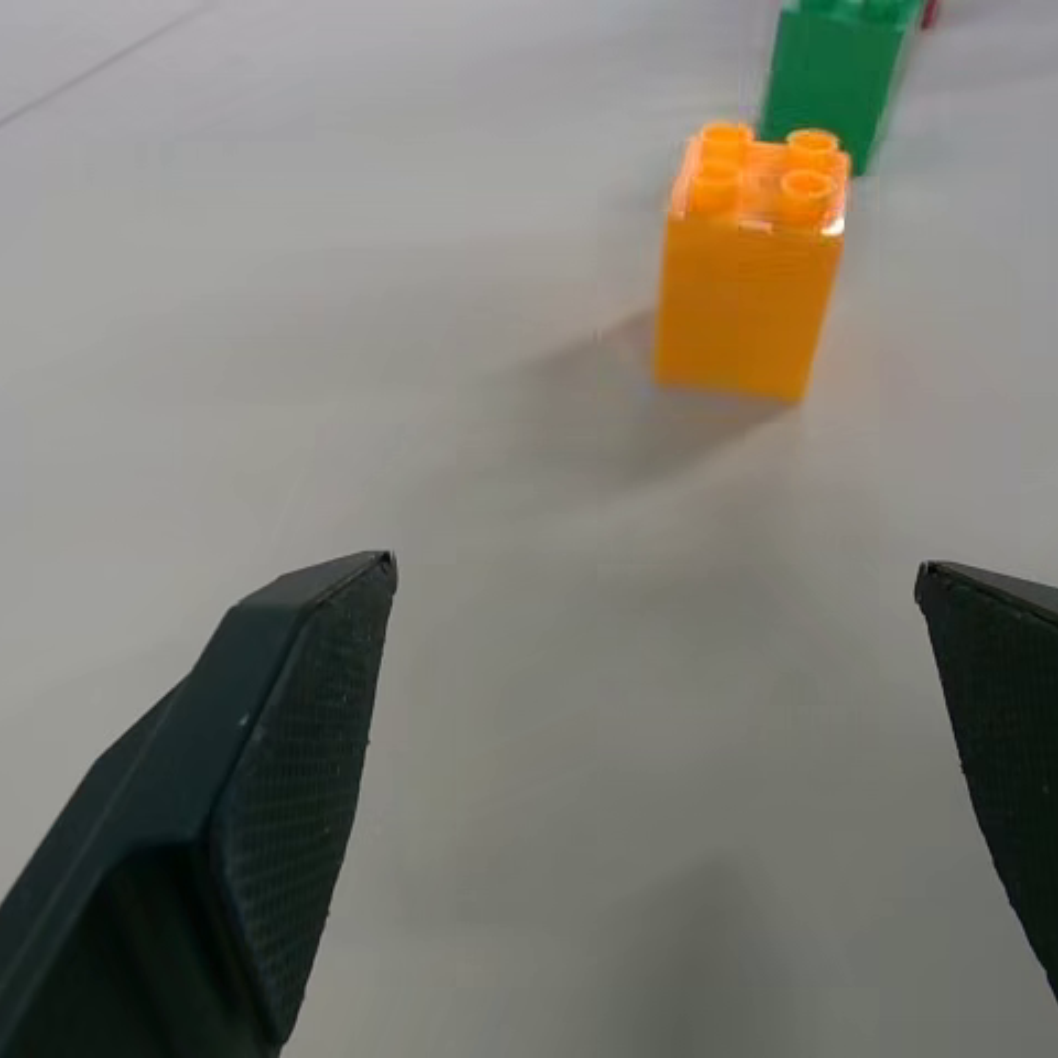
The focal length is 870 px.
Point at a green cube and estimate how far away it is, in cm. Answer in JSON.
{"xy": [840, 49], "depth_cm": 21.4}
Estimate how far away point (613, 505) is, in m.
0.160
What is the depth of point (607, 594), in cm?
14.4
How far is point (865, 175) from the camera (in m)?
0.231
